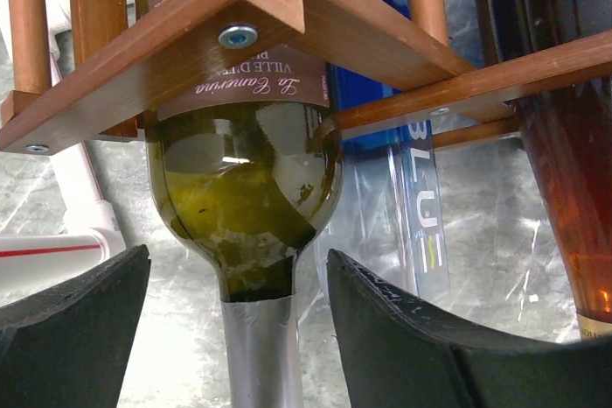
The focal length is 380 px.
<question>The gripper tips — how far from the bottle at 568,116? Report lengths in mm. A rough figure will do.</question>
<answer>Approx. 146 millimeters</answer>
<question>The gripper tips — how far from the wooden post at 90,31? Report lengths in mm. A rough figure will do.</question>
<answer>Approx. 100 millimeters</answer>
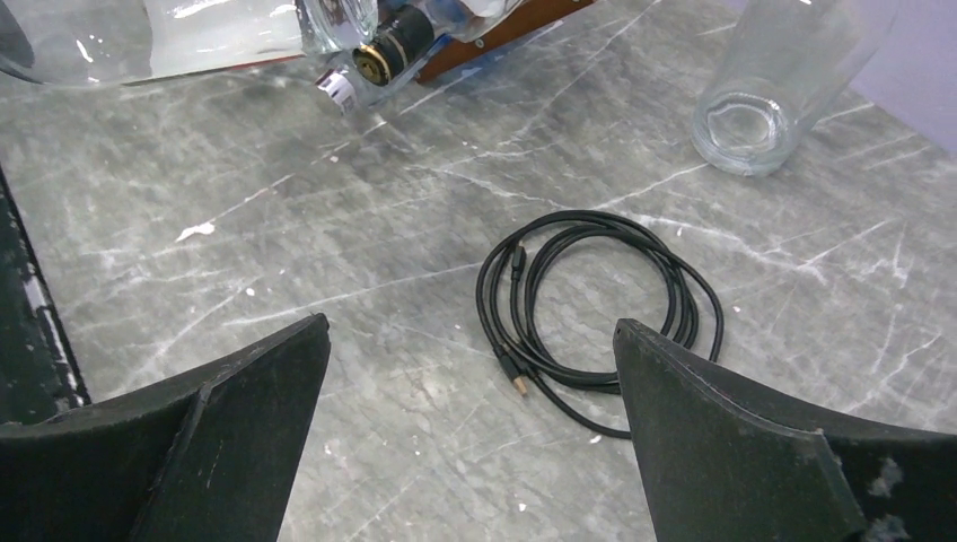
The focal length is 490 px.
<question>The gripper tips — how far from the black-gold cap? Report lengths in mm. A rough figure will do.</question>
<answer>Approx. 224 millimeters</answer>
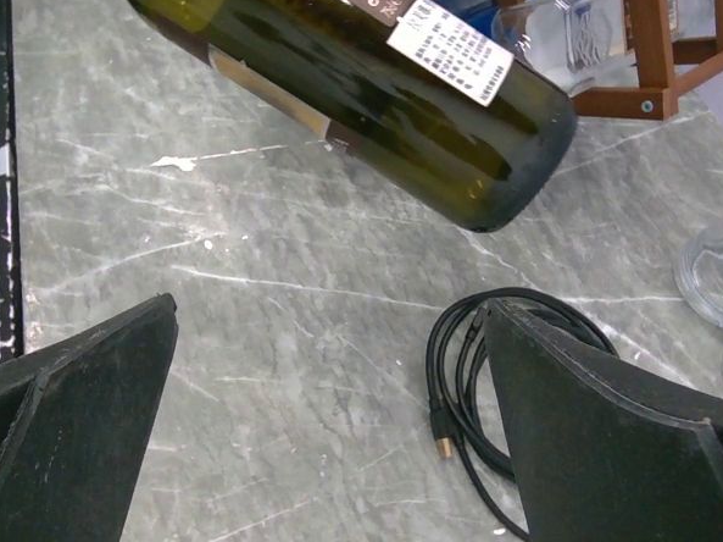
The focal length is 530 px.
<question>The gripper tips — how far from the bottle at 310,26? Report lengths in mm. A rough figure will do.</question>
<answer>Approx. 117 millimeters</answer>
